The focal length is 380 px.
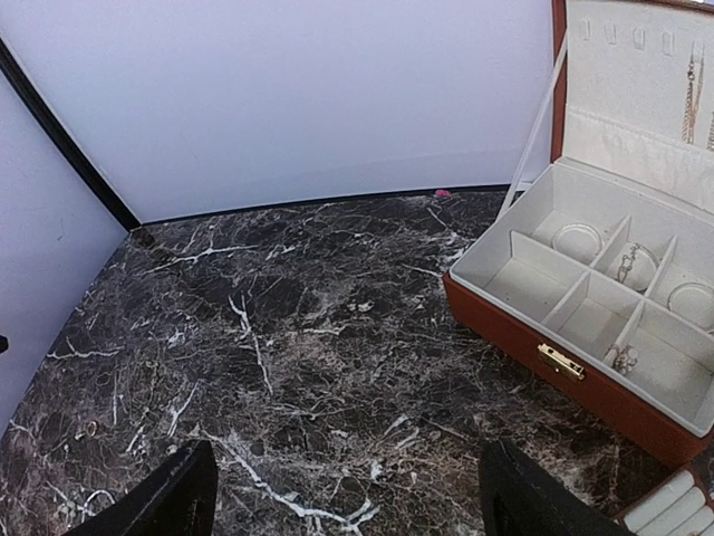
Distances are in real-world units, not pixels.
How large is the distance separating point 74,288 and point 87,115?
376 mm

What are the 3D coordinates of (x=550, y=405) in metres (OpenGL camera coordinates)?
(0.153, -0.103, -0.247)

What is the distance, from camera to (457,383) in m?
0.29

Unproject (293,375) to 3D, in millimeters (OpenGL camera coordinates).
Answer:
(-51, -103, -358)

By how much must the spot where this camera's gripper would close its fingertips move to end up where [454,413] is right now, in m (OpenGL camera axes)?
(0.083, -0.060, -0.181)

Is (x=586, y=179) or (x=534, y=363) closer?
(x=534, y=363)

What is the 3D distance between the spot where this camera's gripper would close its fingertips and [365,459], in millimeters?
208

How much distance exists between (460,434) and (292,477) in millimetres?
141

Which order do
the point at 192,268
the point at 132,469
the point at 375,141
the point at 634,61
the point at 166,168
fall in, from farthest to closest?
1. the point at 166,168
2. the point at 192,268
3. the point at 375,141
4. the point at 132,469
5. the point at 634,61

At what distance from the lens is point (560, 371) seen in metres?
0.22

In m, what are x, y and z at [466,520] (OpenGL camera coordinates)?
(0.083, -0.174, -0.216)

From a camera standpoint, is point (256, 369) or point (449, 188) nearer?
point (256, 369)

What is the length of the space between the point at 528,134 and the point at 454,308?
0.22 m

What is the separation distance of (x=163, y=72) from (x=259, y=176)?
22.6 cm

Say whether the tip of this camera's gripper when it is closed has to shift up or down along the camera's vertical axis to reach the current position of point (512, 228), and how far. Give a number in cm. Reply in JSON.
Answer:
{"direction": "up", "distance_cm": 8.8}

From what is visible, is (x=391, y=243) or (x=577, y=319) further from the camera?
(x=391, y=243)

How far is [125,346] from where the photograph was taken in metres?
0.50

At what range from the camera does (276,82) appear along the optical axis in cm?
43.4

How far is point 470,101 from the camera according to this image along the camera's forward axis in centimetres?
37.3

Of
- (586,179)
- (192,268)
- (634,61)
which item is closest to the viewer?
(634,61)

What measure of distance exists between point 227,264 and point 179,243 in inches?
6.76

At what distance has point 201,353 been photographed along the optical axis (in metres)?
0.43

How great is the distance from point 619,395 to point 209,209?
68.8cm

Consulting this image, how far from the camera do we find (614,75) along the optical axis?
243 mm

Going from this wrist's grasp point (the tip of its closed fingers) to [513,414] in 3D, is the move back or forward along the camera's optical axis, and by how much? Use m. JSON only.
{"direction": "forward", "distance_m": 0.161}

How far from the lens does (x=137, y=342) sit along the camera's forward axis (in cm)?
49.3

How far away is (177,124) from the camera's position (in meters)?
0.54
